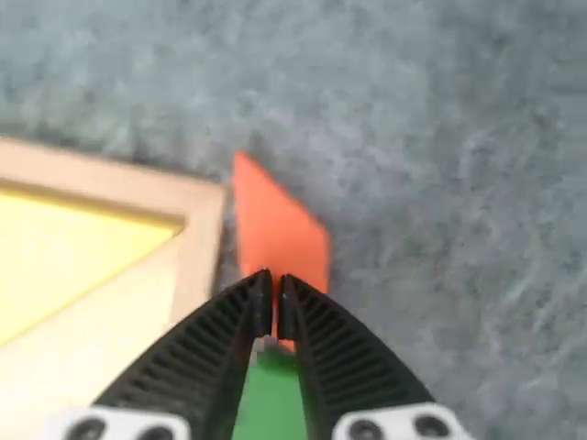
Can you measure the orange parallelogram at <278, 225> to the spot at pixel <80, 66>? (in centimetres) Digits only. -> 7
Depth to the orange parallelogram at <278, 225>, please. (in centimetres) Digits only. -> 12
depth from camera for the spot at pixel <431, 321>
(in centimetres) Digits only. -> 14
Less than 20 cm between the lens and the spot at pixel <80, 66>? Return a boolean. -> True
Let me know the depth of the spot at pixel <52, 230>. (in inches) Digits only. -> 5
